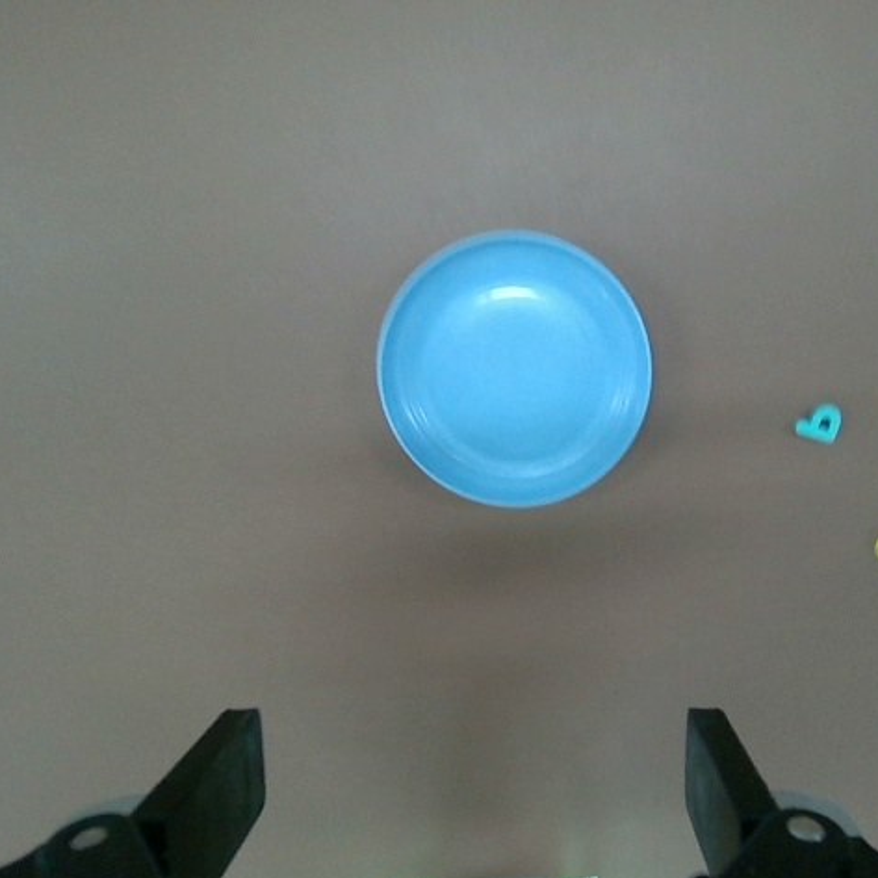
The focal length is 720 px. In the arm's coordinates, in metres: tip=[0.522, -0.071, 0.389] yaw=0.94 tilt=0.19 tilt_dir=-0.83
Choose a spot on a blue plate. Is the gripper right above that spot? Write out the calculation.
Blue plate: pixel (516, 368)
Spot straight below the gripper: (526, 394)
Offset right in the image ≈ -0.006 m
Offset up in the image ≈ 0.019 m
Image right, in the arm's axes = (cos(yaw), sin(yaw)) = (cos(0.94), sin(0.94)) = (0.590, 0.808)
Image up, in the arm's axes = (-sin(yaw), cos(yaw)) = (-0.808, 0.590)
Move = offset right * image right + offset up * image up = -0.006 * (0.590, 0.808) + 0.019 * (-0.808, 0.590) = (-0.019, 0.006) m
Goal = tip + move = (0.522, -0.071) + (-0.019, 0.006) = (0.503, -0.065) m
Length of the move = sqrt((-0.019)^2 + 0.006^2) = 0.01992 m
Lined up (within 0.02 m)? 0.01992 < 0.02, so yes
